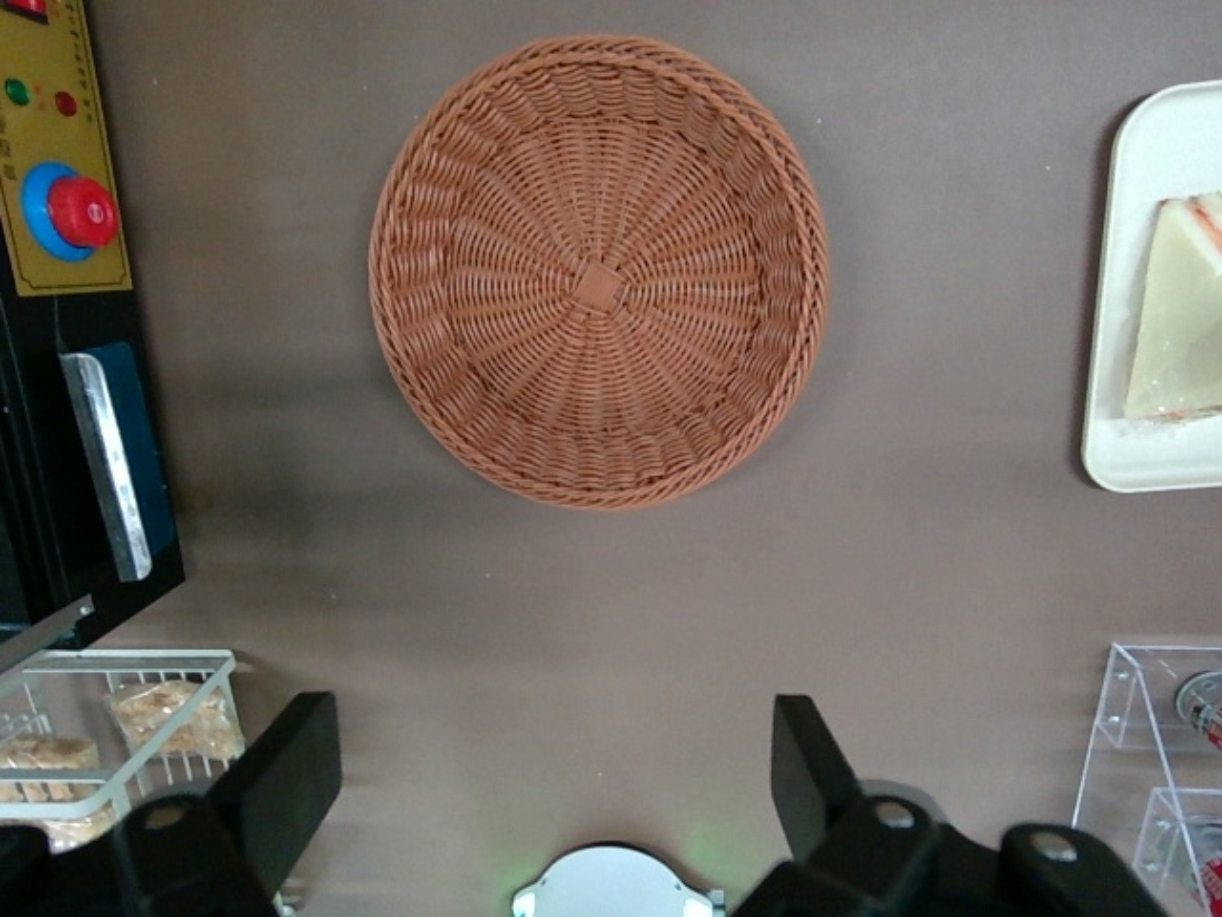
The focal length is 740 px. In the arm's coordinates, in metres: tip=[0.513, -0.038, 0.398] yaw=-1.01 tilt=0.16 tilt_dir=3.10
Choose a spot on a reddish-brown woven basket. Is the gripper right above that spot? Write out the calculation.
Reddish-brown woven basket: at (598, 289)
Going straight down, the gripper lands at: (643, 386)
Error right in the image ≈ -0.031 m
Error up in the image ≈ 0.068 m
Image right, in the arm's axes = (cos(yaw), sin(yaw)) = (cos(-1.01), sin(-1.01)) = (0.532, -0.847)
Image up, in the arm's axes = (-sin(yaw), cos(yaw)) = (0.847, 0.532)
Move = error right · image right + error up · image up = -0.031 · (0.532, -0.847) + 0.068 · (0.847, 0.532) = (0.041, 0.062) m
New position = tip + move = (0.513, -0.038) + (0.041, 0.062) = (0.554, 0.024) m
Distance to move = √(0.041² + 0.062²) = 0.074 m
Lined up (within 0.02 m)? 0.074 ≥ 0.02, so no
